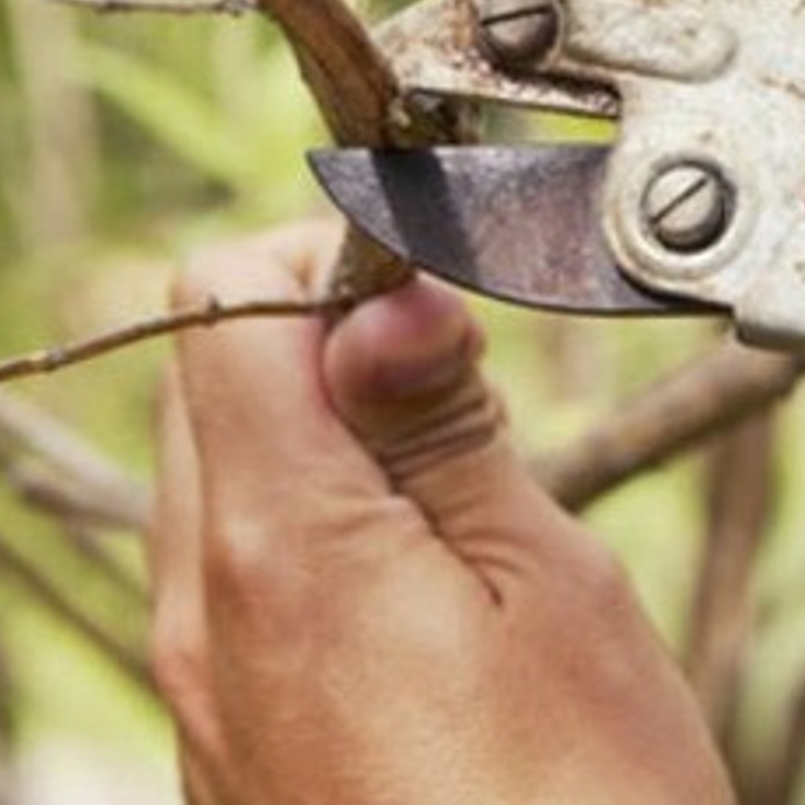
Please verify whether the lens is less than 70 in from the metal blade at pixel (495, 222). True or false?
True.

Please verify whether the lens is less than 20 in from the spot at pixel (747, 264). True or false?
False.

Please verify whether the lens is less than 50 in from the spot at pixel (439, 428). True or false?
True.

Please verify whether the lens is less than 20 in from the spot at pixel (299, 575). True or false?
False.

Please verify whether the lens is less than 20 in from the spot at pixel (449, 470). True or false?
False.

